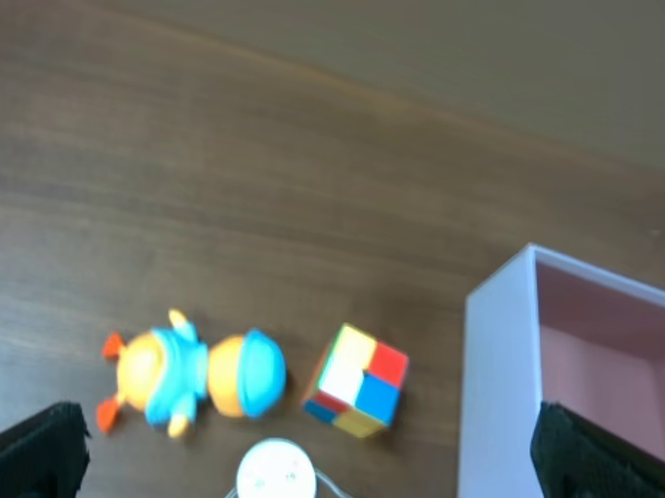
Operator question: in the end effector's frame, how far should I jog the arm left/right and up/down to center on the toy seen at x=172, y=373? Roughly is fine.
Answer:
3 inches to the left, then 4 inches down
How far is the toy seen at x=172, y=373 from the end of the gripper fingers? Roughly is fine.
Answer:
approx. 8 inches
